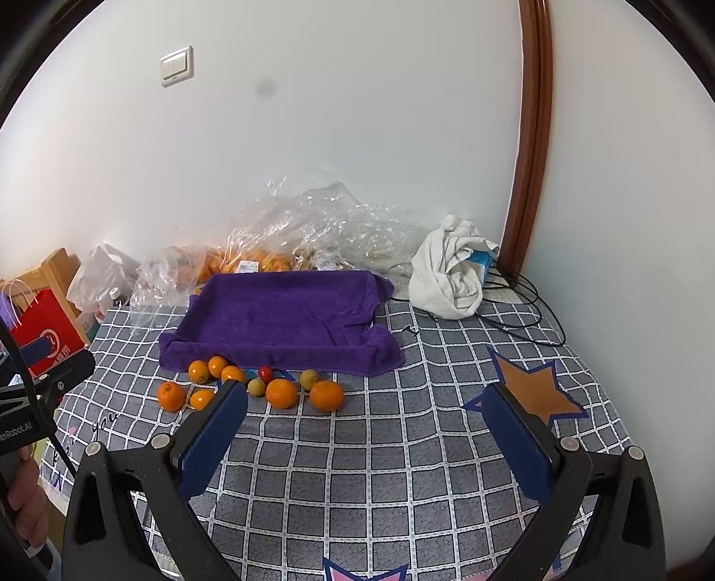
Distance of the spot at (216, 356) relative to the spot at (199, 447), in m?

0.343

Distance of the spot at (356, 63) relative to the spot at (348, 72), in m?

0.026

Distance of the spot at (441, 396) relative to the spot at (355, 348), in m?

0.131

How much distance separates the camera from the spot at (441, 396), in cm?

32.7

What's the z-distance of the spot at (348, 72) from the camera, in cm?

44.4

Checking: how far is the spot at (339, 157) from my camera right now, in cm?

55.1

